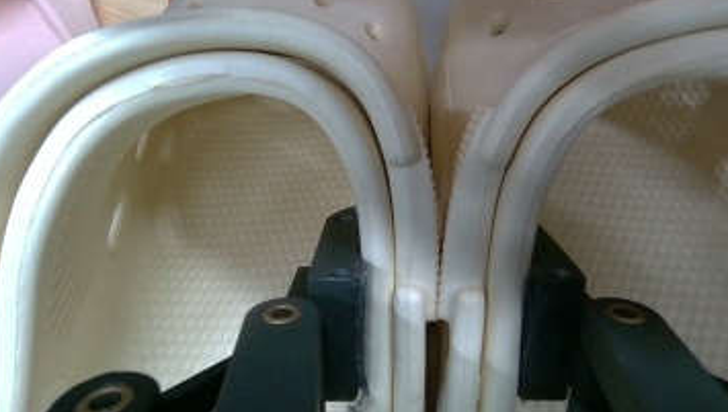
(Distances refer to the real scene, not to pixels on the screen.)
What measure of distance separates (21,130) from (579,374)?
106mm

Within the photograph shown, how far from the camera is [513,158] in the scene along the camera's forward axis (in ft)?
0.235

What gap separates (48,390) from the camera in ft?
0.319

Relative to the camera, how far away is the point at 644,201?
0.144 meters

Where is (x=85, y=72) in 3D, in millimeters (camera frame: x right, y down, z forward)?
(-48, -23, 80)

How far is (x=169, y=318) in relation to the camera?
0.510 feet

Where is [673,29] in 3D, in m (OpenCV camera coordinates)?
(0.046, -0.026, 0.064)

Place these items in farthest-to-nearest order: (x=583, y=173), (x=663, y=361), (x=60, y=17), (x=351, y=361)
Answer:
(x=60, y=17) > (x=583, y=173) > (x=351, y=361) > (x=663, y=361)

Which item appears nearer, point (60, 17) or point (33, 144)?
point (33, 144)

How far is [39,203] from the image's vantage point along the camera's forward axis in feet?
0.296

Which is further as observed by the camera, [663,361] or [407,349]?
[407,349]

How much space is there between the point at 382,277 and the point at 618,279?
0.088 metres

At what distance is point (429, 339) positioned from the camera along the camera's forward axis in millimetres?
84

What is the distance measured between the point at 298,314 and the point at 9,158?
0.201ft

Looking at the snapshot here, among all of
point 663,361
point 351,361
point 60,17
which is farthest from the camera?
point 60,17

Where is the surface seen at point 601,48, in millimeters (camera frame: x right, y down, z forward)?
(36, -24, 66)

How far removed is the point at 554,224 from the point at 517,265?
74mm

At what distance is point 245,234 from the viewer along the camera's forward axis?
167mm

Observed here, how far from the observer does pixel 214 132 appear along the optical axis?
6.92 inches

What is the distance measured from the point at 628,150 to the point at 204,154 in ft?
0.512

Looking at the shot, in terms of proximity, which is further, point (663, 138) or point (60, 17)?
point (60, 17)

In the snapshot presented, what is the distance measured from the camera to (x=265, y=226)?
0.167 meters

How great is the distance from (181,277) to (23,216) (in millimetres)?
77
